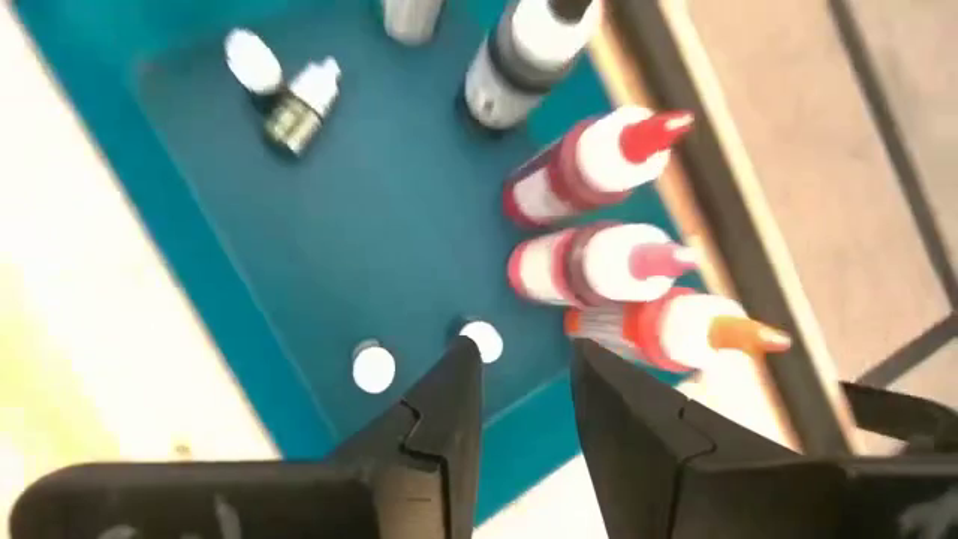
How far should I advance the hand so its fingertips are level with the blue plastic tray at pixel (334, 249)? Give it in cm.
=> 13.3
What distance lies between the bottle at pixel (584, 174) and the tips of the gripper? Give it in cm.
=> 9.7
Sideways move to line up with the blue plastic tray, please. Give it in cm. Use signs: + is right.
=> -8.3
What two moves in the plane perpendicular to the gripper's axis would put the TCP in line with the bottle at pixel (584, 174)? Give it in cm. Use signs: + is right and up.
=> (2.8, 2.6)
